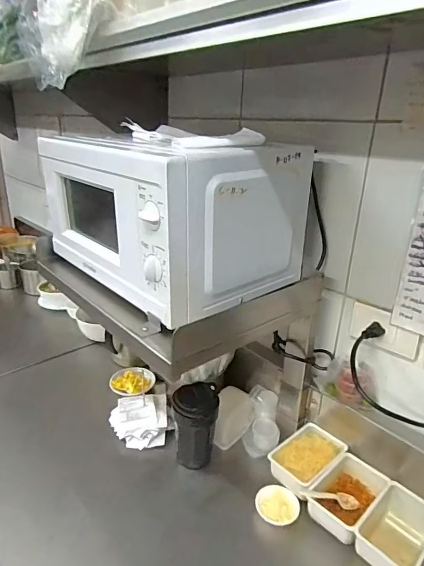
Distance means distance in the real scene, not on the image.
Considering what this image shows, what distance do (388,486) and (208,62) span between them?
88.3 centimetres

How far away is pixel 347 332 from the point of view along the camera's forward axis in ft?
2.439

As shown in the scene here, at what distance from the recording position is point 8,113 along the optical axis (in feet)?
5.674

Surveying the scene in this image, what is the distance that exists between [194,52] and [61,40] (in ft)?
1.136

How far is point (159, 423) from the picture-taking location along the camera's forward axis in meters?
0.828

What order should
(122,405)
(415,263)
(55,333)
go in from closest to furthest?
(415,263) → (122,405) → (55,333)

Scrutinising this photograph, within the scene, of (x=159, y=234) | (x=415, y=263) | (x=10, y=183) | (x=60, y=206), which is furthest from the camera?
(x=10, y=183)

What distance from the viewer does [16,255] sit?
1.571 metres

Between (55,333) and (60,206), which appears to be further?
(55,333)

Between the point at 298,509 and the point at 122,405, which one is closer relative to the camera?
the point at 298,509

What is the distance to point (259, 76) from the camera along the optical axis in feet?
2.560

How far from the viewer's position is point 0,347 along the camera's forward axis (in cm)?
129.3

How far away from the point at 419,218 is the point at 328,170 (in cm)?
18.3

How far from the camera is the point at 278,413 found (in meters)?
0.834

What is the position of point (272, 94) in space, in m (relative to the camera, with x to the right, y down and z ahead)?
(0.120, -0.371, 0.778)

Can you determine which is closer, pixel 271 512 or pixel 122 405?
pixel 271 512

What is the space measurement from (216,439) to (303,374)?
0.233 meters

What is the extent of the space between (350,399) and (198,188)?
1.610ft

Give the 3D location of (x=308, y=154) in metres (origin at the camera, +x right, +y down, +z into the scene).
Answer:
(0.157, -0.210, 0.644)

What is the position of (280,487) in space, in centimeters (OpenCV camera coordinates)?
(12.3, 36.9, 71.2)

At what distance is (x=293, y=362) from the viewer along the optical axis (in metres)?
0.771

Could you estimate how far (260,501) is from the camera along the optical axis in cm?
68.6

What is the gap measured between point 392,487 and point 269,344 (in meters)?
0.318
